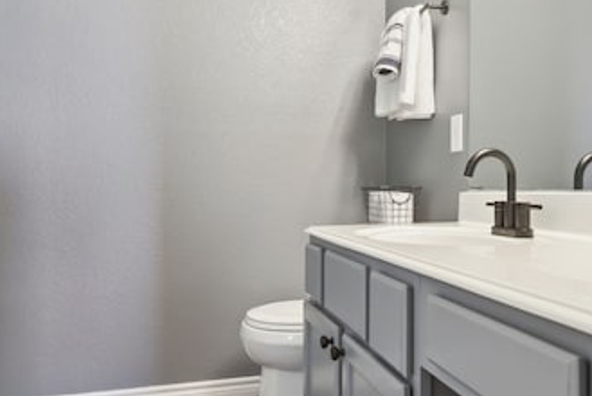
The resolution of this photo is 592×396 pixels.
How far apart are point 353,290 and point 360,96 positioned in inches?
58.8

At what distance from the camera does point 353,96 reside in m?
2.41

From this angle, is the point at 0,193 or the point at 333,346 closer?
the point at 333,346

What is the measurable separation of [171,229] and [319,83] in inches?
36.5

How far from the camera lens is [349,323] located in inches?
44.5

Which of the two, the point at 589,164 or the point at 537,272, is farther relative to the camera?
the point at 589,164

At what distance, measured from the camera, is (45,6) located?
2164mm

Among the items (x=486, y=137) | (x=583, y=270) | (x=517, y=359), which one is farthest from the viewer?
(x=486, y=137)

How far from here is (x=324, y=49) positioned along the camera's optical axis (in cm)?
238

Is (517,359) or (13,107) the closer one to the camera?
(517,359)

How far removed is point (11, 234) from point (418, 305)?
1.87 meters

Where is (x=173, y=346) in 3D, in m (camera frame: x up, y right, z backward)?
(-0.64, -0.52, -2.28)

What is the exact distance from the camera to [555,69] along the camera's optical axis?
4.28ft

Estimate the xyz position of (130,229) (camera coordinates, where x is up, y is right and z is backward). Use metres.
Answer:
(-0.13, -0.68, -2.25)

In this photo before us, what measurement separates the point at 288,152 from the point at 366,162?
38 cm

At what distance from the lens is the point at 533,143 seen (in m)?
1.40

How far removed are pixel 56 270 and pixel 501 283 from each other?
2.01 meters

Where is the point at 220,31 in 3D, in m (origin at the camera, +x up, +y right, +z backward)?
(0.73, -0.32, -2.30)

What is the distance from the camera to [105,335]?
2232 mm

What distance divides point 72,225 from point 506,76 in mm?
1757

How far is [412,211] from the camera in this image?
205 centimetres

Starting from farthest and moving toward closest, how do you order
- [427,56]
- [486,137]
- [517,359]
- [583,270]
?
[427,56], [486,137], [583,270], [517,359]

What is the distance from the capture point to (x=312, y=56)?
7.80 ft
